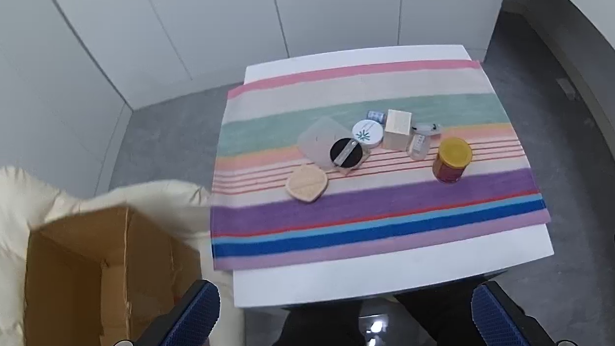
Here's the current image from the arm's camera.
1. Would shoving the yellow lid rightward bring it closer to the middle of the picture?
No.
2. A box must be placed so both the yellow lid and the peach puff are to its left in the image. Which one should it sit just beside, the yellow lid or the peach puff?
The yellow lid.
